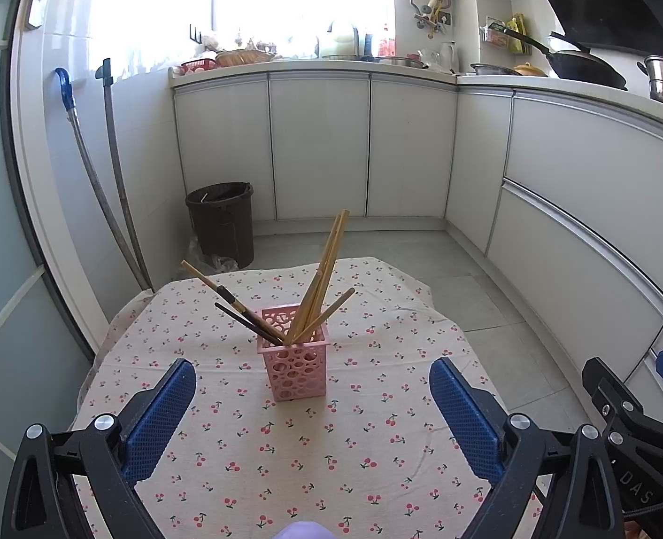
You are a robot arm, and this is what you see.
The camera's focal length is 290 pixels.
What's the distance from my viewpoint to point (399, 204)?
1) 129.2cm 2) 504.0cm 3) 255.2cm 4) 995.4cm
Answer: 1
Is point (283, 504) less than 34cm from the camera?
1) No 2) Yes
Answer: 2
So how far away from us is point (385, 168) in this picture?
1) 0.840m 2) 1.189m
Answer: 2
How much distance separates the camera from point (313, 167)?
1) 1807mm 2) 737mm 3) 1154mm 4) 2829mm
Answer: 3
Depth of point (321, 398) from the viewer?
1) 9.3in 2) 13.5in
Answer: 2
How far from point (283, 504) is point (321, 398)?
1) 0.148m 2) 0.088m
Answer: 1
